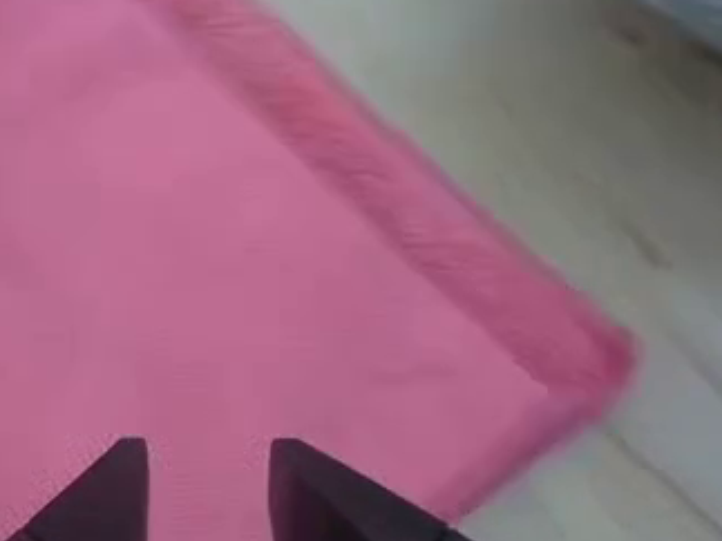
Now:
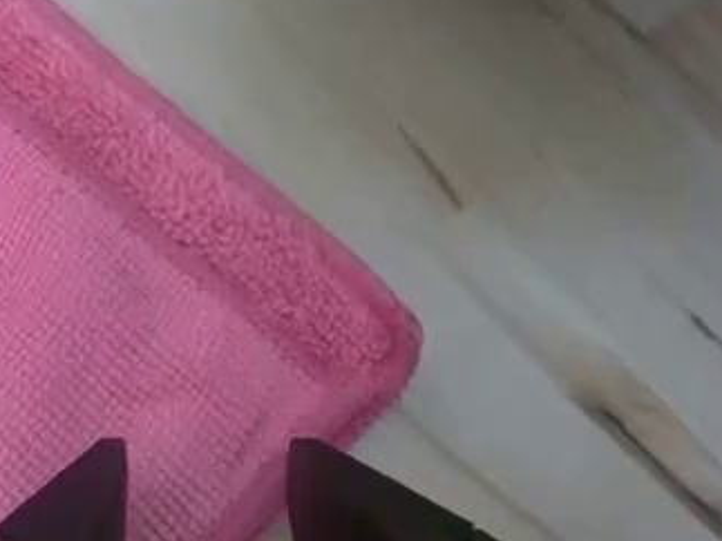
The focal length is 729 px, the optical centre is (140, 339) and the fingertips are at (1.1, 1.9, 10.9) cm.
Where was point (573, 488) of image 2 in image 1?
out of view
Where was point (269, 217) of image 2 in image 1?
[504, 254]
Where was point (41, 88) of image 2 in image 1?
[316, 128]
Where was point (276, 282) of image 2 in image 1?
[509, 305]
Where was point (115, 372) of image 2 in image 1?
[374, 356]
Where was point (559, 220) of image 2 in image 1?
out of view
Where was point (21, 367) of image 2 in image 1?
[295, 341]
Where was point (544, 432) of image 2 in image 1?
out of view
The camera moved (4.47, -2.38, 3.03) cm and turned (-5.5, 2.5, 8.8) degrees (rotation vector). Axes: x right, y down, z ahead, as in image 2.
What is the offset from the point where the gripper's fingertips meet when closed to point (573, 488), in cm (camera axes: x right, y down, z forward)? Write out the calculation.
Same point in image 1: out of view, so can't triangulate
Depth ≈ 11.4 cm
Right of the camera = (x - centre x) × depth / focal length = (573 - 140) × 11.4 / 729 = 6.8 cm
Down from the camera = (y - centre y) × depth / focal length = (488 - 339) × 11.4 / 729 = 2.3 cm
From the fingertips = (right, down, depth) - fingertips = (6.8, 2.3, 11.4) - (1.1, 1.9, 10.9) = (5.7, 0.4, 0.5) cm
Between the fingers? no
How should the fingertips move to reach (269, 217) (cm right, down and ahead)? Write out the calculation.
Same point in image 1: (504, 254)
Lens distortion: small
Corrected for the turn = (504, 254) rotated by (5.5, -2.5, -8.8) degrees = (449, 132)
Disparity in x = 449 - 269 = 180 px
Pixels from centre = 449 - 140 = 309 px
Depth = (focal length × move right - pixels from centre × move ahead) / disparity = (729 × 4.47 - 309 × 3.03) / 180 = (3258.63 - 936.27) / 180 = 2322.36 / 180 = 12.9 cm
Right of the camera = (x - centre x) × depth / focal length = (269 - 140) × 12.9 / 729 = 2.3 cm
Down from the camera = (y - centre y) × depth / focal length = (217 - 339) × 12.9 / 729 = -2.2 cm
From the fingertips = (right, down, depth) - fingertips = (2.3, -2.2, 12.9) - (1.1, 1.9, 10.9) = (1.2, -4.1, 2.0) cm
Between the fingers? no
